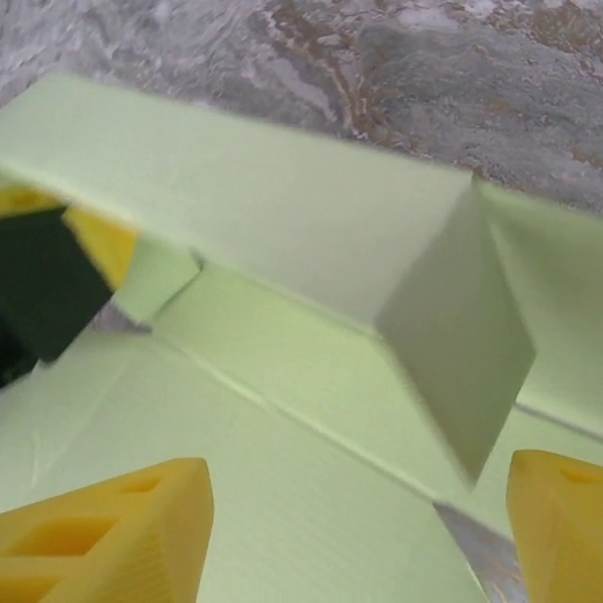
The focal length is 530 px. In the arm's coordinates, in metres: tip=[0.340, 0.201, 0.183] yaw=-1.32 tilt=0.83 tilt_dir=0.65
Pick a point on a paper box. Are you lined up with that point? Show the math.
Paper box: at (380, 298)
Going straight down, the gripper lands at: (500, 456)
Offset right in the image ≈ 0.011 m (as if seen from straight overhead; perspective puts the point's pixel left of the landing spot)
Offset up in the image ≈ 0.028 m
Image right, in the arm's axes = (cos(yaw), sin(yaw)) = (cos(-1.32), sin(-1.32)) = (0.248, -0.969)
Image up, in the arm's axes = (-sin(yaw), cos(yaw)) = (0.969, 0.248)
Move = offset right × image right + offset up × image up = 0.011 × (0.248, -0.969) + 0.028 × (0.969, 0.248) = (0.030, -0.004) m
Target = tip + move = (0.340, 0.201) + (0.030, -0.004) = (0.370, 0.197) m
Length of the move = √(0.030² + (-0.004)²) = 0.030 m
Lined up (within 0.02 m)? 0.030 ≥ 0.02, so no
